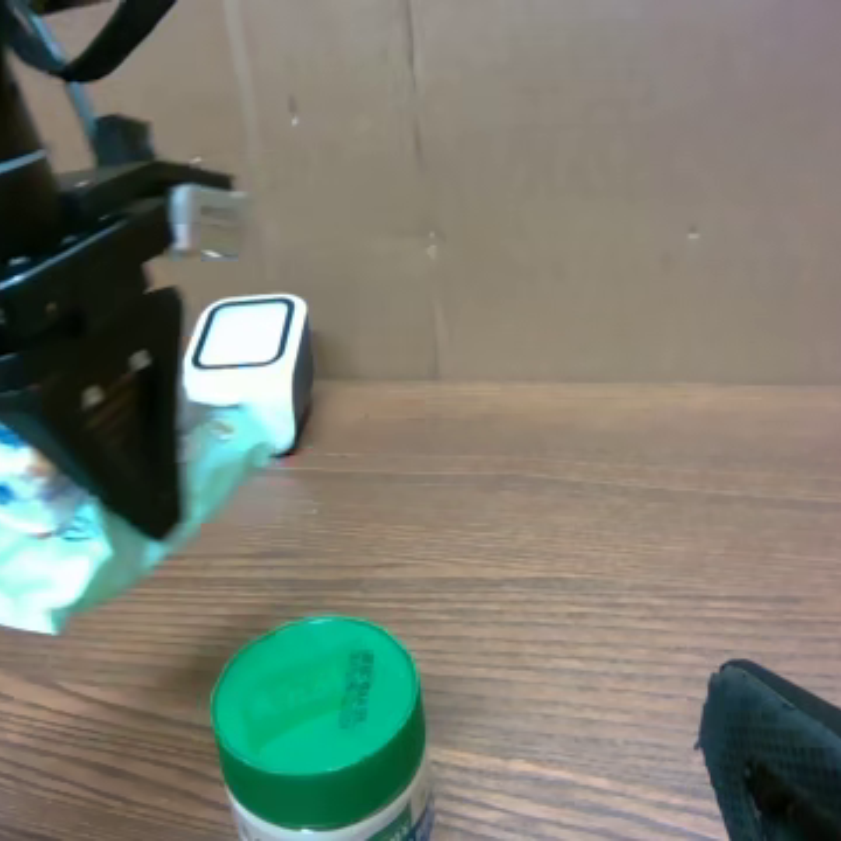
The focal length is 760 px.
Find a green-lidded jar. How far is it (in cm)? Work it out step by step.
Pixel: (316, 704)
Edges: (219, 739), (424, 725)
Span in pixels = √((424 − 219)² + (739 − 725)²) = 205 px
Actual span ≈ 6.1 cm
Depth = focal length × actual span / span in pixels = 760 × 6.1 / 205 = 22.6 cm
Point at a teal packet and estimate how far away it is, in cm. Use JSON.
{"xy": [1, 575], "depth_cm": 21.3}
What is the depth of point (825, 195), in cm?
50.1
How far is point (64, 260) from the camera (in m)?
0.189
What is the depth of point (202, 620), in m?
0.402
